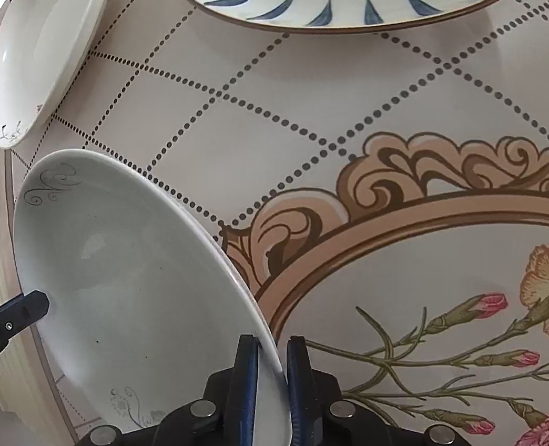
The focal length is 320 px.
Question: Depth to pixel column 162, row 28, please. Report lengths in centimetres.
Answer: 16.7

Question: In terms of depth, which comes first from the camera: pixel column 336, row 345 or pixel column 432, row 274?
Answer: pixel column 432, row 274

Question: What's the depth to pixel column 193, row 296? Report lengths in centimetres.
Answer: 15.1

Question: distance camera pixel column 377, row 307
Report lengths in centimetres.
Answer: 14.0

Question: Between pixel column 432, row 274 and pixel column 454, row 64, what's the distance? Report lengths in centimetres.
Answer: 9.4

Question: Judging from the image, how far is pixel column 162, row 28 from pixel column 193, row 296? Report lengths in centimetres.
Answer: 16.1

